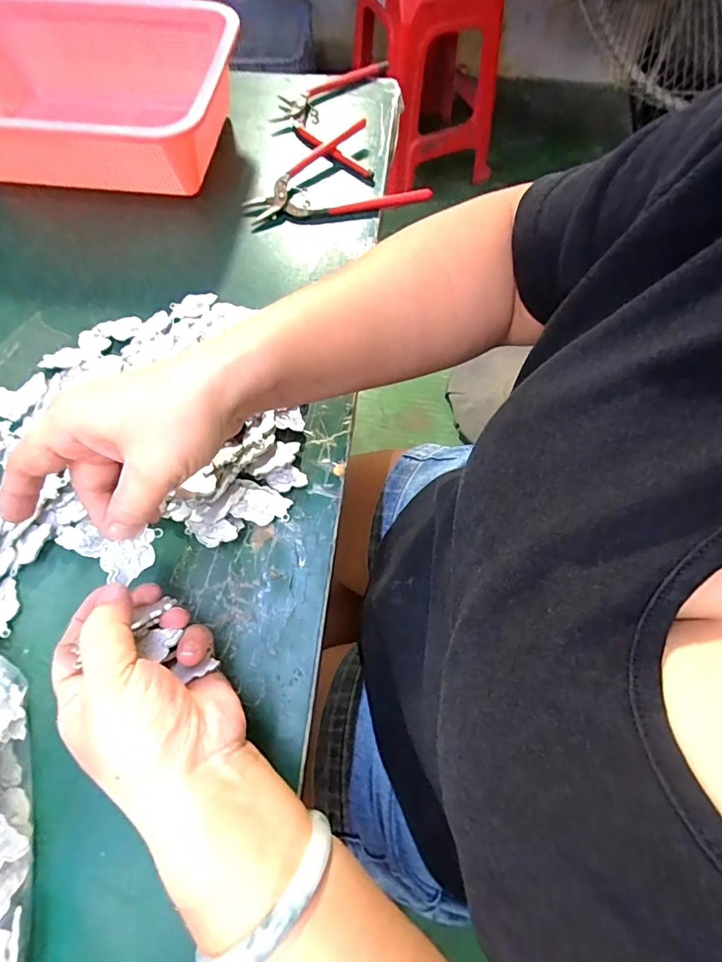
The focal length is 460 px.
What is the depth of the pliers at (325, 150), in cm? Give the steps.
Opposite edges: (253, 228), (429, 188)
Real span across the view ≈ 16.9 cm
Span in pixels = √((429 - 253)² + (228 - 188)²) = 180 px
Depth = focal length · real span / span in pixels = 460 · 16.9 / 180 = 43.2 cm
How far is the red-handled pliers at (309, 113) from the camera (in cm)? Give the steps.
Opposite edges: (370, 63), (370, 183)
Real span across the view ≈ 12.1 cm
Span in pixels = 183 - 63 = 120 px
Depth = focal length · real span / span in pixels = 460 · 12.1 / 120 = 46.4 cm
